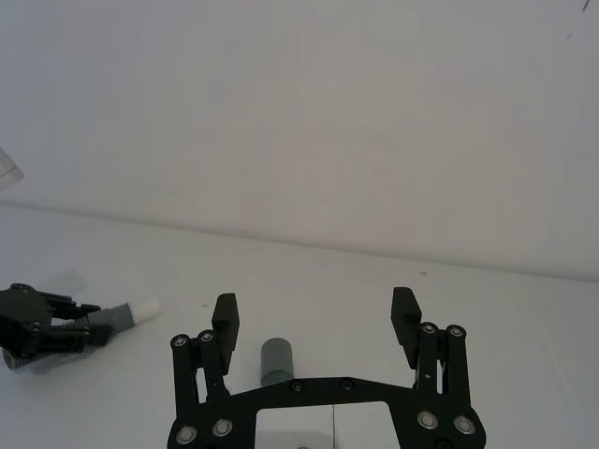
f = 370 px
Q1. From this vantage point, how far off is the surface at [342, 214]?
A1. roughly 50.8 centimetres

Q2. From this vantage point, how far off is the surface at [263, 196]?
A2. roughly 51.4 centimetres

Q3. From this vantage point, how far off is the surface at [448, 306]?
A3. roughly 40.8 centimetres

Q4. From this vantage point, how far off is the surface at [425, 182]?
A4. roughly 46.6 centimetres

